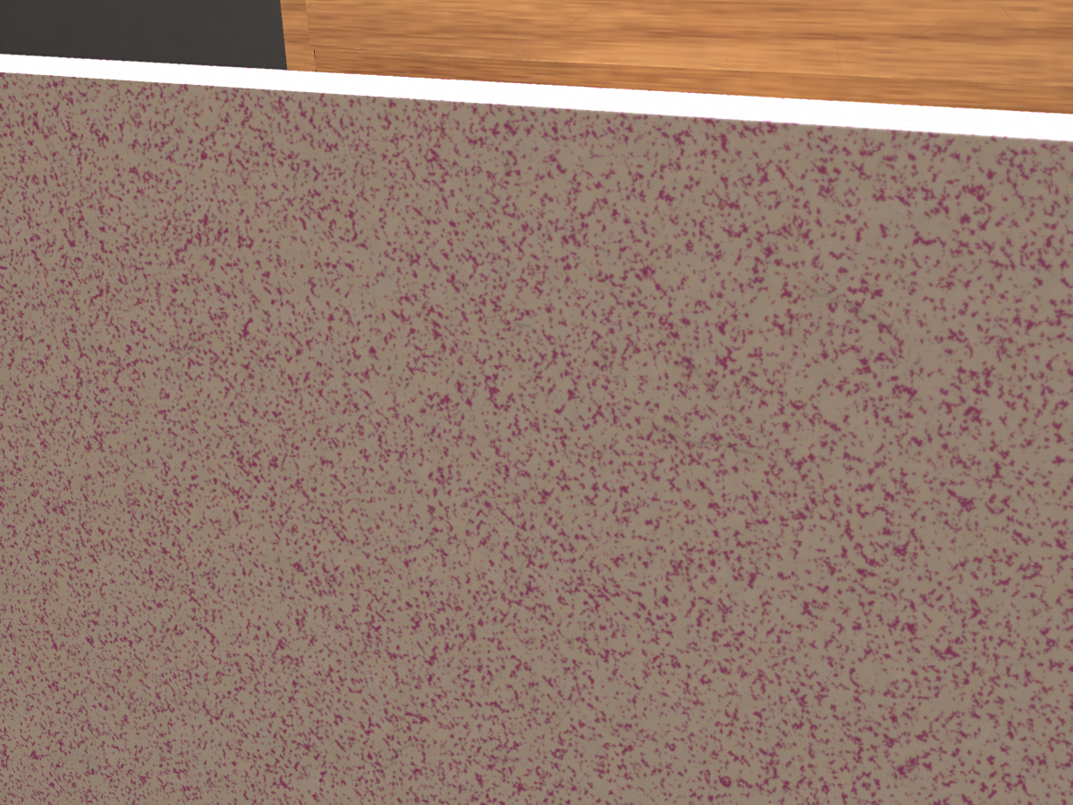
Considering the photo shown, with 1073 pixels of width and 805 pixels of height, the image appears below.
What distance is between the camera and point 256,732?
0.45 meters

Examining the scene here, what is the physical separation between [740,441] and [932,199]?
0.06 metres

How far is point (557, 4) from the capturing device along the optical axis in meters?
0.72

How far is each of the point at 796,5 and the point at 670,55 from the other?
0.06 m

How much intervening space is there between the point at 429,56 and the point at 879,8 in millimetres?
219

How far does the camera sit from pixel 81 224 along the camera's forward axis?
432 mm

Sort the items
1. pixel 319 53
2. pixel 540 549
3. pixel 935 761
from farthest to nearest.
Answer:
pixel 319 53 → pixel 540 549 → pixel 935 761

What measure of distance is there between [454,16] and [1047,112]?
0.25 m

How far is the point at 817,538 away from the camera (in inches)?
13.24

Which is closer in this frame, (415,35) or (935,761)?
(935,761)

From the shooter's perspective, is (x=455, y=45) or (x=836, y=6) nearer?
(x=836, y=6)

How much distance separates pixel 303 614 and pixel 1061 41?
1.106 ft

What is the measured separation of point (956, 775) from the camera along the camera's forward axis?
0.33 m

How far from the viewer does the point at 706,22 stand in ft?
2.25

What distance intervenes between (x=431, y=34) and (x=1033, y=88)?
10.15 inches

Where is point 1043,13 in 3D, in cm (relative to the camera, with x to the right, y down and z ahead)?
(16.8, -12.9, 60.9)

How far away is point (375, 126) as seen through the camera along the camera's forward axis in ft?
1.21

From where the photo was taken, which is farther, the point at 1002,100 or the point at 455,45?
the point at 455,45

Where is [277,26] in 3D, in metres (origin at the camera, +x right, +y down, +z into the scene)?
(-0.589, -0.855, 4.167)

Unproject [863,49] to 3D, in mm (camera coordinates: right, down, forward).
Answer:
(116, -125, 652)

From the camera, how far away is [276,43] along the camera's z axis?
4184mm

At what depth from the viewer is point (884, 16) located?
25.32 inches

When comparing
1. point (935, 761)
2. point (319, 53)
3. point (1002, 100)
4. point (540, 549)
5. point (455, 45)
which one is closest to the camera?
point (935, 761)
